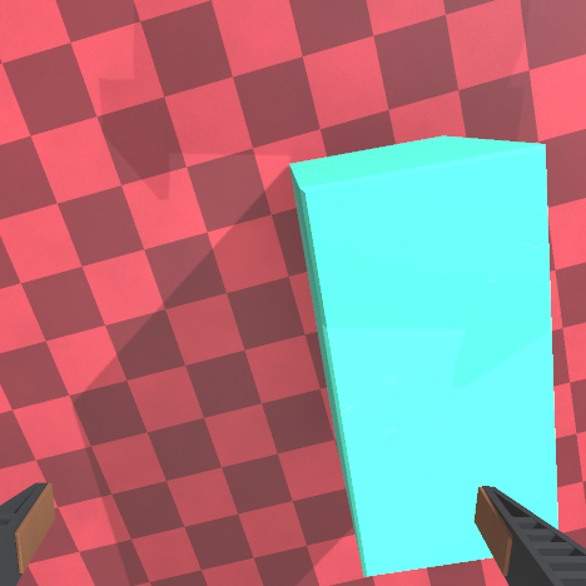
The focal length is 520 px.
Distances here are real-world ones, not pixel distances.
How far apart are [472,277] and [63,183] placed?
0.536 feet

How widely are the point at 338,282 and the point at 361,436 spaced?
4.8 cm

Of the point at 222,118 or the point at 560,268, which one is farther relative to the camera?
the point at 560,268

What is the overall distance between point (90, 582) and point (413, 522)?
196mm

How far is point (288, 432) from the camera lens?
0.251 m

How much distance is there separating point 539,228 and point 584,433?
164mm

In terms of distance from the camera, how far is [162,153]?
208mm

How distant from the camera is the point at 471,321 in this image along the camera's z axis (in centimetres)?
14.5

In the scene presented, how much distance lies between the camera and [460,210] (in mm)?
136

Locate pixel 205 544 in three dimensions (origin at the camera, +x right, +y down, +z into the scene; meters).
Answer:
(-0.044, 0.127, 0.270)

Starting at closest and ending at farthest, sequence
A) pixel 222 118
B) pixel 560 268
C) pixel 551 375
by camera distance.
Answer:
1. pixel 551 375
2. pixel 222 118
3. pixel 560 268

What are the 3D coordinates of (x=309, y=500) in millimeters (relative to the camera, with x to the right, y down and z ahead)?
(8, 102, 264)

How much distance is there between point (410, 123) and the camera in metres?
0.209

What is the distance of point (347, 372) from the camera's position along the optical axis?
0.149 m

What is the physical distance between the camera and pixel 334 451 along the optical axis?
0.255 meters

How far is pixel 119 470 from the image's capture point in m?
0.254

